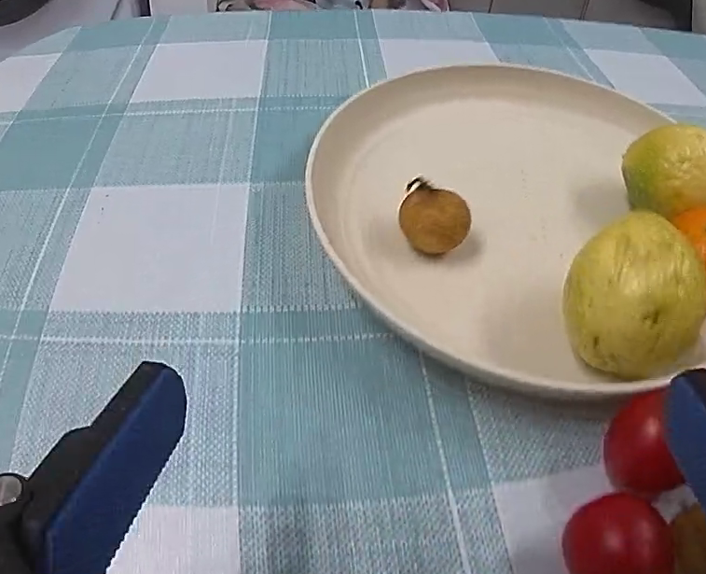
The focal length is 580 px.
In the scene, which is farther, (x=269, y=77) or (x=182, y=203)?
(x=269, y=77)

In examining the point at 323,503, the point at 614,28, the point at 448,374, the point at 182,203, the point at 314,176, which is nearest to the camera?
the point at 323,503

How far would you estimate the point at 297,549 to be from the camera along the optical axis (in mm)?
149

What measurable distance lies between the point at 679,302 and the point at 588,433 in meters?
0.05

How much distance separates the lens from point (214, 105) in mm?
295

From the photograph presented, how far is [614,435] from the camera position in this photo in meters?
0.15

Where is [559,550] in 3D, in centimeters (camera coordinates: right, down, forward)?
(5.7, 7.9, 14.7)

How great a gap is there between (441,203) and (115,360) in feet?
0.43

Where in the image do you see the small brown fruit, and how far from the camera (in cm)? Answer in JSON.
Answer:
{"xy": [436, 224], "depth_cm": 20.8}

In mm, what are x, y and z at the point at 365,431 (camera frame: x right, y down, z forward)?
(3, 45, 175)

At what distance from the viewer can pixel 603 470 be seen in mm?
163

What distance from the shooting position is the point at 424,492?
161 millimetres

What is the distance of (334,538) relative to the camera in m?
0.15

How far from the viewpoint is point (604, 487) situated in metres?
0.16

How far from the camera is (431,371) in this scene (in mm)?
190

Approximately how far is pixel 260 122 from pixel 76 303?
0.14 meters

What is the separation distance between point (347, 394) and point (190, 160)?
0.473 feet

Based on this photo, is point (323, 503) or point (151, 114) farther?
point (151, 114)
